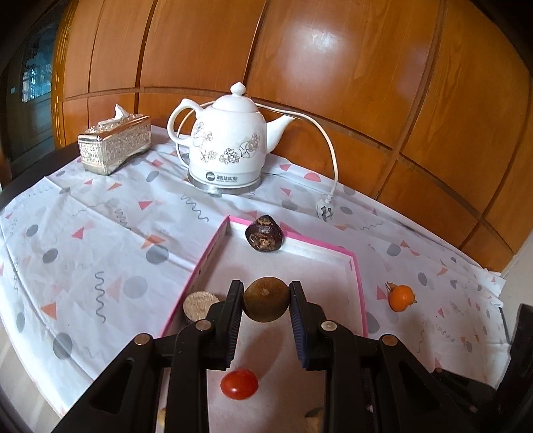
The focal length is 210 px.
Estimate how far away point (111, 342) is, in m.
0.14
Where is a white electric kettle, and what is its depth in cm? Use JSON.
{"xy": [230, 147], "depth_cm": 30.4}
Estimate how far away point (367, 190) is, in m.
0.45
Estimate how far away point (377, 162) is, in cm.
40.6
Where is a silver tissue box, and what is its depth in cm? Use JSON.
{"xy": [115, 145], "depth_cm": 32.0}
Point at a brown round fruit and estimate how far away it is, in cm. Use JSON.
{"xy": [266, 300], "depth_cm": 10.5}
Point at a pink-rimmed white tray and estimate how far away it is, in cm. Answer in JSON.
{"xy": [333, 248], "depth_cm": 26.8}
